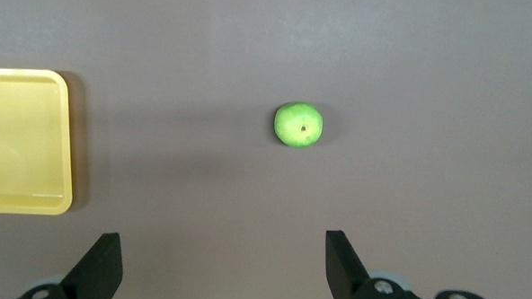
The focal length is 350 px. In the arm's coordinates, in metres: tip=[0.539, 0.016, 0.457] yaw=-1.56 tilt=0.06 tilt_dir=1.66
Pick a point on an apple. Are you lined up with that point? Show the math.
Apple: pixel (298, 125)
Where the gripper would land: (253, 114)
Gap right in the image ≈ 0.072 m
Gap up in the image ≈ -0.009 m
Image right, in the arm's axes = (cos(yaw), sin(yaw)) = (cos(-1.56), sin(-1.56)) = (0.011, -1.000)
Image up, in the arm's axes = (-sin(yaw), cos(yaw)) = (1.000, 0.011)
Move = gap right × image right + gap up × image up = 0.072 × (0.011, -1.000) + (-0.009) × (1.000, 0.011) = (-0.008, -0.072) m
Target = tip + move = (0.539, 0.016) + (-0.008, -0.072) = (0.531, -0.056) m
Length of the move = √((-0.008)² + (-0.072)²) = 0.072 m
Lined up (within 0.02 m)? 0.072 ≥ 0.02, so no
